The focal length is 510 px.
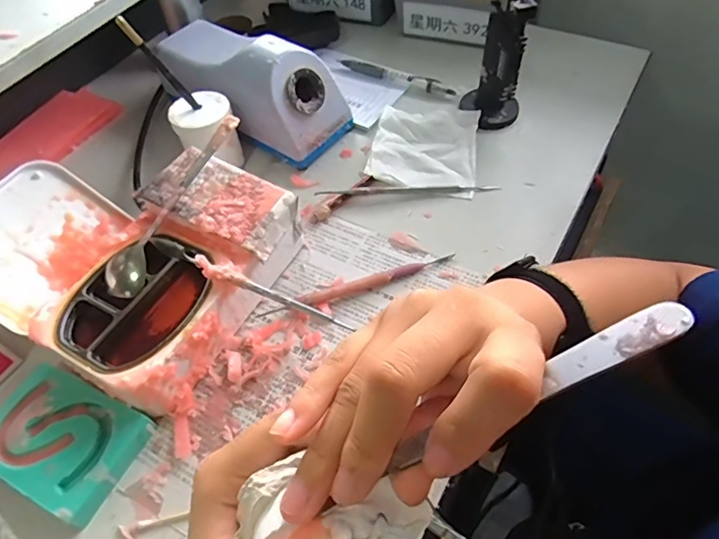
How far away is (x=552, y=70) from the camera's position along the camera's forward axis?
58.6 centimetres

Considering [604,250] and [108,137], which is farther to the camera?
[604,250]

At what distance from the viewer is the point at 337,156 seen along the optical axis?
1.704ft

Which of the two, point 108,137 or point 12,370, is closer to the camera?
point 12,370

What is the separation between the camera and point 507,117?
0.535 m

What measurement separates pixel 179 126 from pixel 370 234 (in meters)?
0.201

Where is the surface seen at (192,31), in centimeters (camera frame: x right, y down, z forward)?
(-18.7, -26.6, 56.6)

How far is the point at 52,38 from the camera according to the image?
0.435 meters

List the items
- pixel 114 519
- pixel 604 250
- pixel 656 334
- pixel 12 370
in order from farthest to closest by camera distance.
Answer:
1. pixel 604 250
2. pixel 12 370
3. pixel 114 519
4. pixel 656 334

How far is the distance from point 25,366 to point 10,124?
1.074 feet

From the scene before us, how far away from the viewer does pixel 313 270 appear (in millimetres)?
436

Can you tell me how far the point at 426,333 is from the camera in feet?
0.558

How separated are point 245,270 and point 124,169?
0.253m

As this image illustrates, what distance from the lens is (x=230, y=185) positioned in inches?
16.15

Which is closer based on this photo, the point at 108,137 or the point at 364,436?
the point at 364,436

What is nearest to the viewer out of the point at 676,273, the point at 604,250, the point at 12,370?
the point at 676,273

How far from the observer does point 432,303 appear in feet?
0.617

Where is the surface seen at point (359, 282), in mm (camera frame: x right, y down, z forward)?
(0, 10, 418)

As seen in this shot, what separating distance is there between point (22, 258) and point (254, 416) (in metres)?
0.228

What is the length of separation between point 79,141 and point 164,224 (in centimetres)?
25.0

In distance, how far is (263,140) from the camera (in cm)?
51.3

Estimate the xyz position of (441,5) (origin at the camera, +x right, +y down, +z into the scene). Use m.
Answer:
(0.097, -0.309, 0.593)

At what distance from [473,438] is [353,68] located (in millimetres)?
534
